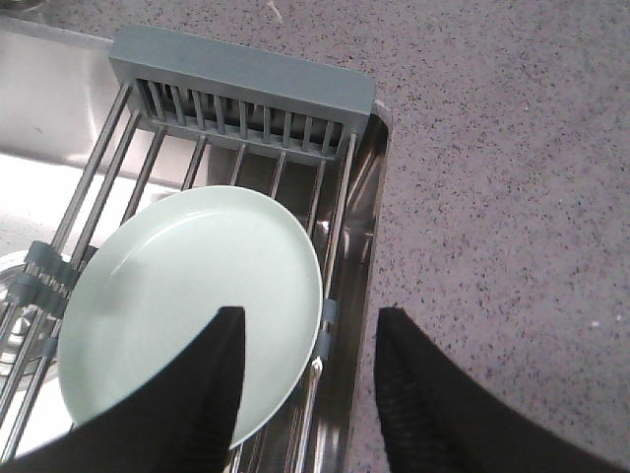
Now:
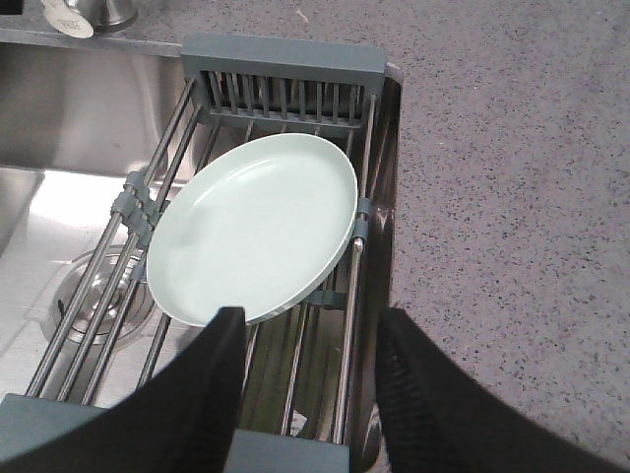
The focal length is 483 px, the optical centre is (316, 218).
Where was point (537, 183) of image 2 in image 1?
[534, 302]
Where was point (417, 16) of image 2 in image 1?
[418, 27]
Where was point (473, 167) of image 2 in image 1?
[463, 270]
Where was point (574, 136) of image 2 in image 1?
[583, 234]
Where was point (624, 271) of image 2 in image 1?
[615, 436]
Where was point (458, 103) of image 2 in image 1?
[454, 172]
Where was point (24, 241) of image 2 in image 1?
out of view
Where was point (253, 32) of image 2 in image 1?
[209, 27]
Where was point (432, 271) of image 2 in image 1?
hidden
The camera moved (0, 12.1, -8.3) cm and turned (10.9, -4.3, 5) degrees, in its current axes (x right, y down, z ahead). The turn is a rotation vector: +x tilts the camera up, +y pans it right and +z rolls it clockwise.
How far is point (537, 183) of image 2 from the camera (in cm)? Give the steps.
Match in image 1: (534, 302)
Lens distortion: small
Corrected for the turn = (534, 302) rotated by (-10.9, 4.3, -5) degrees = (603, 383)
Shift in y = 383 - 183 = 200 px
Pixels from centre = 383 - 218 = 165 px
Depth = (focal length * move down - pixels from centre * move ahead) / shift = (483 * 12.1 - 165 * (-8.3)) / 200 = (5844.3 - (-1369.5)) / 200 = 7213.8 / 200 = 36.1 cm
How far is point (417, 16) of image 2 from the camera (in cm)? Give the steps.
Match in image 1: (418, 27)
Lens distortion: small
Corrected for the turn = (418, 27) rotated by (-10.9, 4.3, -5) degrees = (437, 115)
Shift in y = 115 - 16 = 99 px
Pixels from centre = 115 - 218 = -103 px
Depth = (focal length * move down - pixels from centre * move ahead) / shift = (483 * 12.1 - (-103) * (-8.3)) / 99 = (5844.3 - 854.9) / 99 = 4989.4 / 99 = 50.4 cm
